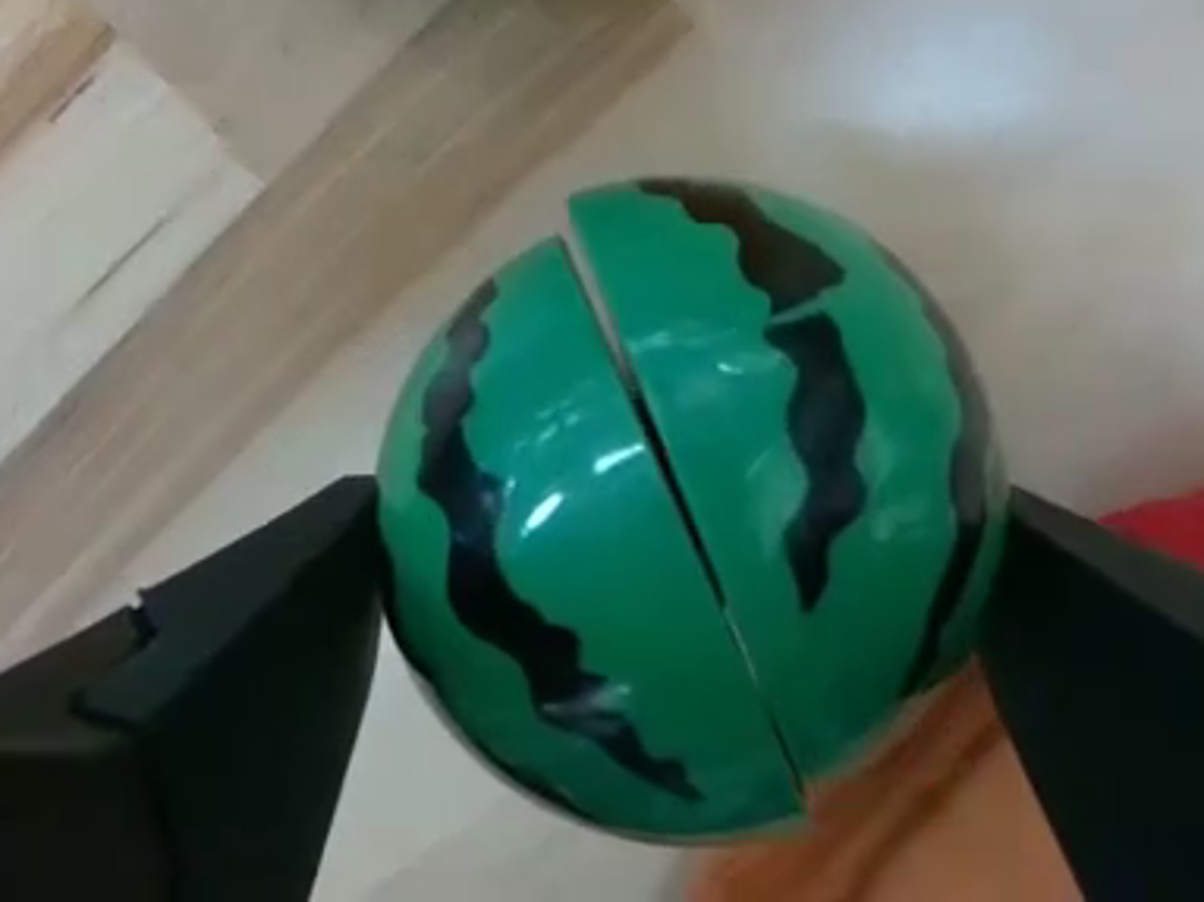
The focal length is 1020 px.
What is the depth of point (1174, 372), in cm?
13.2
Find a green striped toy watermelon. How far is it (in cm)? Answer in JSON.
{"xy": [699, 495], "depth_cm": 7.7}
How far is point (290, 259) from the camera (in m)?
0.13
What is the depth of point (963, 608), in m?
0.09
